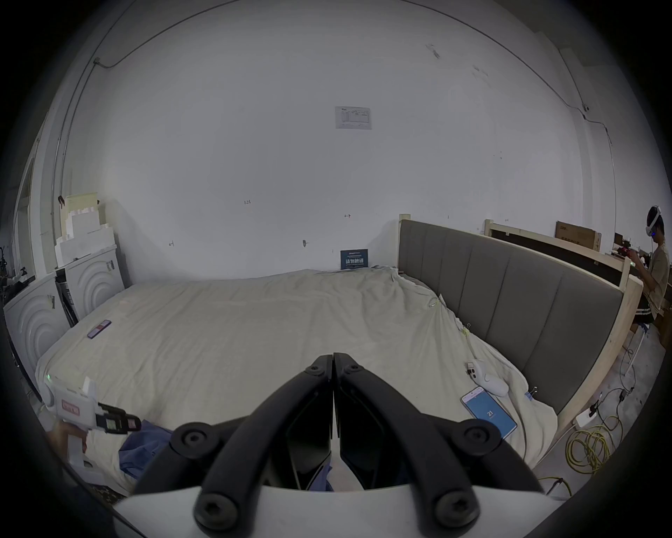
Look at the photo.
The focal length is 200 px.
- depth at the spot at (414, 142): 109.1 cm.
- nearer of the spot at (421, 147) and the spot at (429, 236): The spot at (429, 236).
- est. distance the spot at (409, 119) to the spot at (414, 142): 17.5 cm.
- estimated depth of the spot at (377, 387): 7.0 cm.
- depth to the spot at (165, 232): 106.9 cm.
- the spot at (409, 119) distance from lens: 103.4 cm.
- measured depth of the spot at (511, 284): 37.7 cm.
